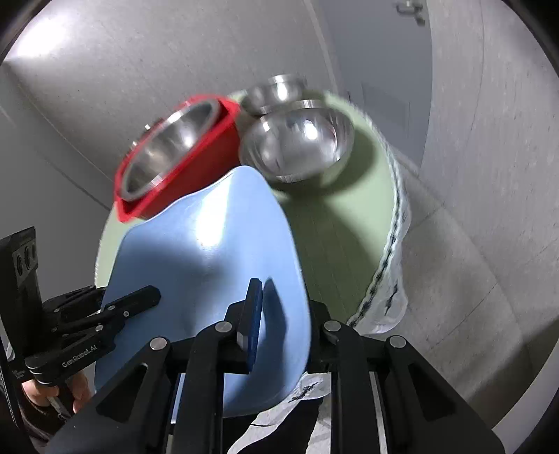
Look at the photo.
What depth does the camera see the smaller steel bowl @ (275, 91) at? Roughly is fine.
31 cm
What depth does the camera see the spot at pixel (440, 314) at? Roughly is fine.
78 cm
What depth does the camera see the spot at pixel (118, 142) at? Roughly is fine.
109 cm
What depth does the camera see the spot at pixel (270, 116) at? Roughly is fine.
23 cm
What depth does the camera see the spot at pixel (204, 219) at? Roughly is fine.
18 cm
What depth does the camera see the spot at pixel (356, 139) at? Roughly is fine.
26 cm
